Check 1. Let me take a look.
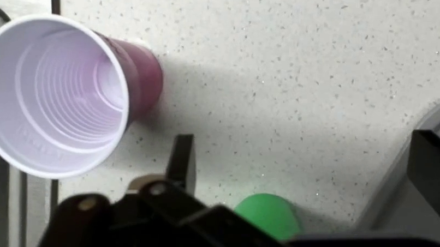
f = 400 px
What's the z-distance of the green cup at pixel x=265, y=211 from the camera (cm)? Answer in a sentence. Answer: The camera's distance to the green cup at pixel x=265, y=211 comes out to 29.7 cm.
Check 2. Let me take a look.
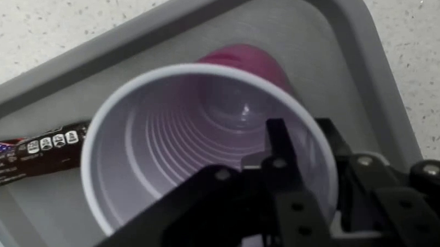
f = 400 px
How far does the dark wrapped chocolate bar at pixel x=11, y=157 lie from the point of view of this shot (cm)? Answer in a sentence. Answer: The distance from the camera to the dark wrapped chocolate bar at pixel x=11, y=157 is 25.8 cm.
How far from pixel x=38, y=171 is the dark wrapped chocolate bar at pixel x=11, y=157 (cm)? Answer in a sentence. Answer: distance from the dark wrapped chocolate bar at pixel x=11, y=157 to pixel x=38, y=171 is roughly 1.9 cm
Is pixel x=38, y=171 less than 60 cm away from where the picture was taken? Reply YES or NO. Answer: YES
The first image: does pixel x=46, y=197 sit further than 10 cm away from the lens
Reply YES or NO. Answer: YES
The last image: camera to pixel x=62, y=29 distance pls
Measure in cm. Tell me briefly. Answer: Pixel x=62, y=29 lies at roughly 25.8 cm from the camera.
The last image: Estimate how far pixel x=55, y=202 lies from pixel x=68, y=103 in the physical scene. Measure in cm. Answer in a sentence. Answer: The real-world distance between pixel x=68, y=103 and pixel x=55, y=202 is approximately 8.6 cm.
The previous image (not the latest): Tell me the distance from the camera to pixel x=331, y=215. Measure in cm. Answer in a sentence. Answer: As far as I can tell, pixel x=331, y=215 is 33.3 cm from the camera.
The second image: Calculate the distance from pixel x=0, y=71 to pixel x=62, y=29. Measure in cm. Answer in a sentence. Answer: A straight line from pixel x=0, y=71 to pixel x=62, y=29 would be 5.9 cm long.
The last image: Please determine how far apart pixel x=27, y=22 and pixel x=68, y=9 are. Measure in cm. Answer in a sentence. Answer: A string stretched from pixel x=27, y=22 to pixel x=68, y=9 would measure 3.1 cm.
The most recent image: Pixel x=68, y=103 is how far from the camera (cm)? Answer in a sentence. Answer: From where the picture was taken, pixel x=68, y=103 is about 27.5 cm away.
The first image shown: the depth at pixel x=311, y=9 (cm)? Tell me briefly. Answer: The picture puts pixel x=311, y=9 at a depth of 30.1 cm.
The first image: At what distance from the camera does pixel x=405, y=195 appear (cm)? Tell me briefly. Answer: The range from the camera to pixel x=405, y=195 is 31.8 cm.
